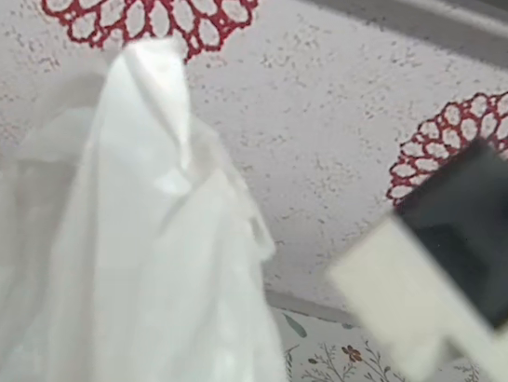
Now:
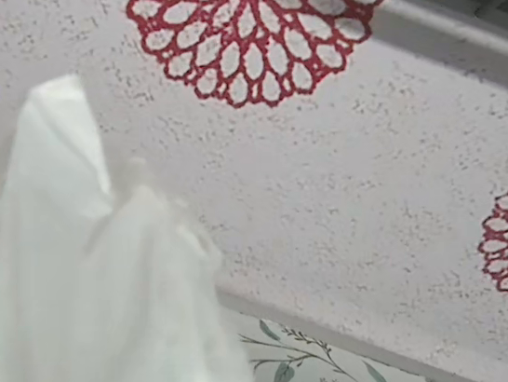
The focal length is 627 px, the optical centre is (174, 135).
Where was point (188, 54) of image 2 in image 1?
[91, 15]
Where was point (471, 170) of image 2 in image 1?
[376, 118]
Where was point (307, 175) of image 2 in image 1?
[220, 134]
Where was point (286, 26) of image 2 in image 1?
out of view
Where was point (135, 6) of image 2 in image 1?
out of view
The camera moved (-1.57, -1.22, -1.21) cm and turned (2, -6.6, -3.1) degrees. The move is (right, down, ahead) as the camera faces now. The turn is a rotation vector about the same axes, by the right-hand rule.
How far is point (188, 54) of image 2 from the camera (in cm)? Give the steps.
Same point in image 1: (91, 15)
Lens distortion: small, but non-square pixels can throw off triangulation
Estimated depth ≈ 53.8 cm
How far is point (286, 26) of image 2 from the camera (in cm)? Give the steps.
Same point in image 1: out of view, so can't triangulate
Estimated depth ≈ 51.6 cm
